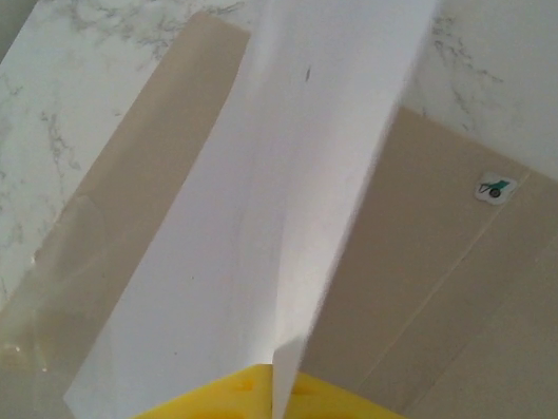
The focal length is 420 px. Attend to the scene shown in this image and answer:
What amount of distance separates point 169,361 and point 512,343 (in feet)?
0.518

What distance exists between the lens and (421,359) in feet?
0.497

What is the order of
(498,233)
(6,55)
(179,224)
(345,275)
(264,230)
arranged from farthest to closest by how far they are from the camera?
(6,55), (179,224), (264,230), (345,275), (498,233)

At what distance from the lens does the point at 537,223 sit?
146 mm

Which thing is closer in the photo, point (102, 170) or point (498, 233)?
point (498, 233)

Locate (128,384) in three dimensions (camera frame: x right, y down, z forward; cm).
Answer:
(-8.3, 9.7, 22.2)

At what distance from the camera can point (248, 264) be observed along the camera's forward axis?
200mm

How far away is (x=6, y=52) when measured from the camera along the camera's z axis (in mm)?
475

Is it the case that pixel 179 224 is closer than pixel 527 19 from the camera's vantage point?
No

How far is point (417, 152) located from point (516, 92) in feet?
0.138

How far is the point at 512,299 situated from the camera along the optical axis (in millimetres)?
143

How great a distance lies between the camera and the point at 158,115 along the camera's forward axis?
10.81 inches

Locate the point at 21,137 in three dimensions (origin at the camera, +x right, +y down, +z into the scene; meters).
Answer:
(-0.234, -0.065, 0.373)

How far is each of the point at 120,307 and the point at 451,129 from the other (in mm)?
201

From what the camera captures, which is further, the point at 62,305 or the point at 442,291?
the point at 62,305

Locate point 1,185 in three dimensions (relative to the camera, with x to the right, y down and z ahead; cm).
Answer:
(-25.1, -2.2, 36.9)

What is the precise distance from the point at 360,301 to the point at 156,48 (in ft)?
0.768

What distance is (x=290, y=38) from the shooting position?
0.747 feet

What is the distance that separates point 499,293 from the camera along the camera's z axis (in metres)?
0.145

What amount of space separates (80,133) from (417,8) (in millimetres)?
254

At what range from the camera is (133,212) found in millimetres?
260

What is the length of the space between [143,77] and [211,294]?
17.4 cm

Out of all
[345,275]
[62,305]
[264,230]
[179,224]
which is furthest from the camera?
[62,305]
